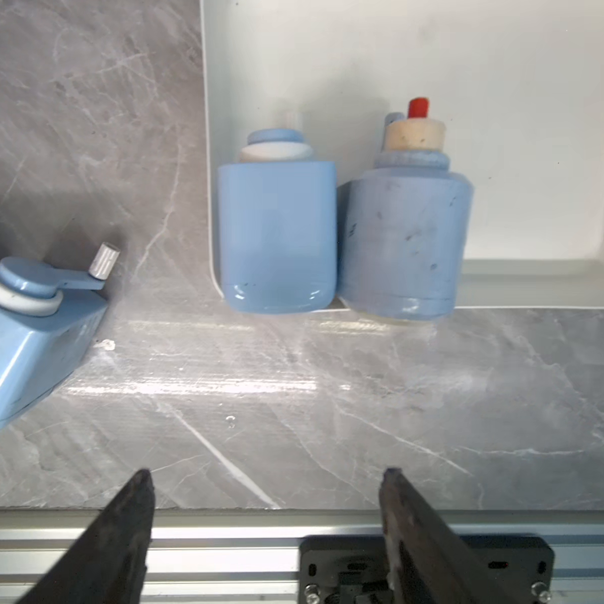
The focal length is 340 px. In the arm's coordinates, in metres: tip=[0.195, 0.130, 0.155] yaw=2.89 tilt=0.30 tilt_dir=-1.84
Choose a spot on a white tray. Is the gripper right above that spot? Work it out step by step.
White tray: pixel (526, 130)
Spot straight below the gripper: (269, 336)
Gap right in the picture: about 0.164 m
Gap up in the picture: about 0.129 m
Picture right, in the arm's axes = (cos(yaw), sin(yaw)) = (cos(2.89), sin(2.89)) = (-0.969, 0.249)
Picture up, in the arm's axes = (-sin(yaw), cos(yaw)) = (-0.249, -0.969)
Move = gap right * picture right + gap up * picture up = 0.164 * (-0.969, 0.249) + 0.129 * (-0.249, -0.969) = (-0.191, -0.084) m
New position = tip + move = (0.195, 0.130) + (-0.191, -0.084) = (0.004, 0.046) m
Length of the move = sqrt((-0.191)^2 + (-0.084)^2) = 0.209 m
Lined up (within 0.02 m)? 0.209 >= 0.02, so no
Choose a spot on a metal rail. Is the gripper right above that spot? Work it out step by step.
Metal rail: pixel (214, 533)
Spot straight below the gripper: (269, 336)
Gap right in the picture: about -0.042 m
Gap up in the picture: about -0.151 m
Picture right, in the arm's axes = (cos(yaw), sin(yaw)) = (cos(2.89), sin(2.89)) = (-0.969, 0.249)
Picture up, in the arm's axes = (-sin(yaw), cos(yaw)) = (-0.249, -0.969)
Move = gap right * picture right + gap up * picture up = -0.042 * (-0.969, 0.249) + (-0.151) * (-0.249, -0.969) = (0.078, 0.136) m
New position = tip + move = (0.195, 0.130) + (0.078, 0.136) = (0.273, 0.266) m
Length of the move = sqrt(0.078^2 + 0.136^2) = 0.157 m
Lined up (within 0.02 m)? 0.157 >= 0.02, so no
